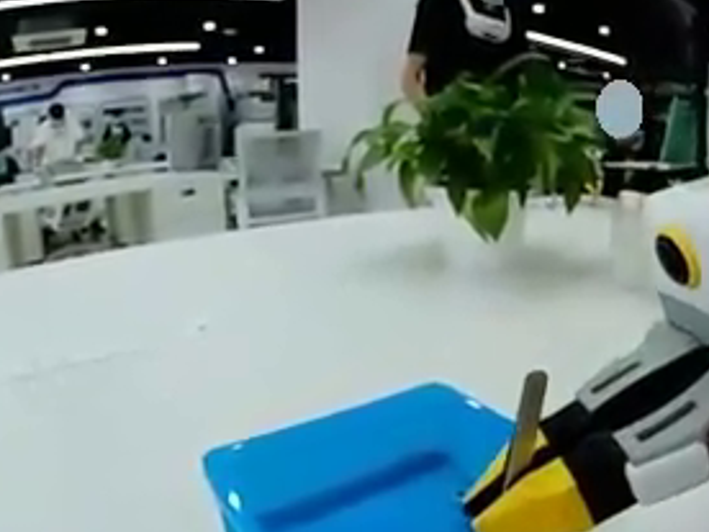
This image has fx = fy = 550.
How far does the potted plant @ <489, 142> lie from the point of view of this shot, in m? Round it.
0.70m

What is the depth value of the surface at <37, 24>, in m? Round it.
4.29m

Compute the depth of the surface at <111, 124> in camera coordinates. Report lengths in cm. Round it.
474cm

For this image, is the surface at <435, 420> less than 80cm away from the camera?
yep

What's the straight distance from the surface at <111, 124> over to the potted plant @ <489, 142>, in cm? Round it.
491cm

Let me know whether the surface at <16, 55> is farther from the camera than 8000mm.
nope

